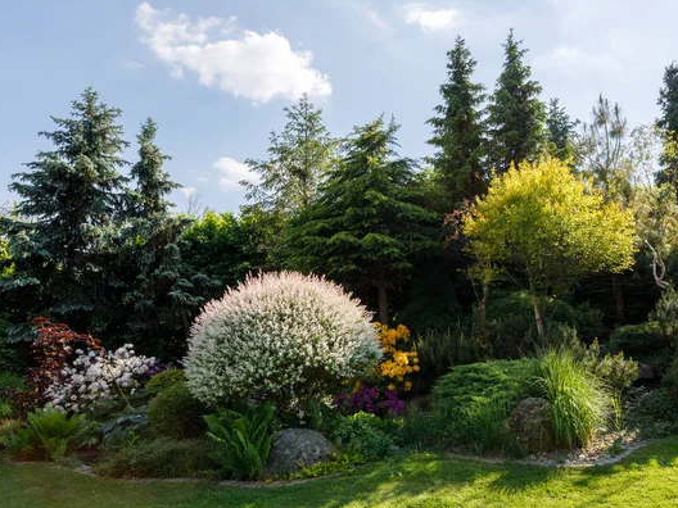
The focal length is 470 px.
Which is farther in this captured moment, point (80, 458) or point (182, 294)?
point (182, 294)

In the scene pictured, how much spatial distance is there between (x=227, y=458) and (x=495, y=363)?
13.1ft

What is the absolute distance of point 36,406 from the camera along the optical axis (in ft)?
26.9

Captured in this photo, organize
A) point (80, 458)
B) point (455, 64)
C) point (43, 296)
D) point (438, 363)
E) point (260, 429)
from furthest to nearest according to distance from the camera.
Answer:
point (455, 64), point (43, 296), point (438, 363), point (80, 458), point (260, 429)

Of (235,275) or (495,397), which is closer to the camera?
(495,397)

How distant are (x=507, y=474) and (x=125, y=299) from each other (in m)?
10.8

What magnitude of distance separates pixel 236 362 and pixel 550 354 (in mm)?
4079

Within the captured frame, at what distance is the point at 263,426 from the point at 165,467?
1310 mm

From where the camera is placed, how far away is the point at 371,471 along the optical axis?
519 cm

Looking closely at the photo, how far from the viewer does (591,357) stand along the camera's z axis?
726 centimetres

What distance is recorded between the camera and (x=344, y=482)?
492cm

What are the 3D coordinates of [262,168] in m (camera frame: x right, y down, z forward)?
(-2.62, -2.94, 16.47)

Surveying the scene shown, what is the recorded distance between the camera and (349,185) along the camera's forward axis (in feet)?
40.9

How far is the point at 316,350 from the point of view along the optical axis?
244 inches

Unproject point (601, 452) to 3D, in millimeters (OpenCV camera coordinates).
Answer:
(3061, 2312, 5413)

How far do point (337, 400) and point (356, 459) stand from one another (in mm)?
1732

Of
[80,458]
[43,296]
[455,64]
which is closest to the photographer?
[80,458]

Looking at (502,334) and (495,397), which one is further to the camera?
(502,334)

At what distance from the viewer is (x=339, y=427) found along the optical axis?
616 centimetres

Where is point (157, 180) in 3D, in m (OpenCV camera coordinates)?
(-5.01, -2.04, 13.33)

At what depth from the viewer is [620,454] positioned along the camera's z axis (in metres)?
5.28

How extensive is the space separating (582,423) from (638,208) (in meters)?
9.86

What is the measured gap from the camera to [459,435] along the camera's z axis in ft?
19.0
